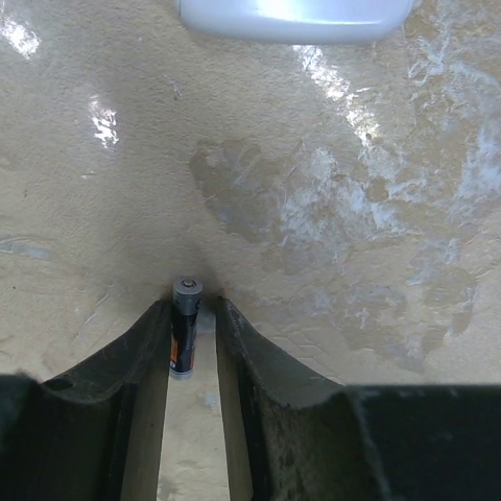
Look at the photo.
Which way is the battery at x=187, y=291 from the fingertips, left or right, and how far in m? left: 0.001m
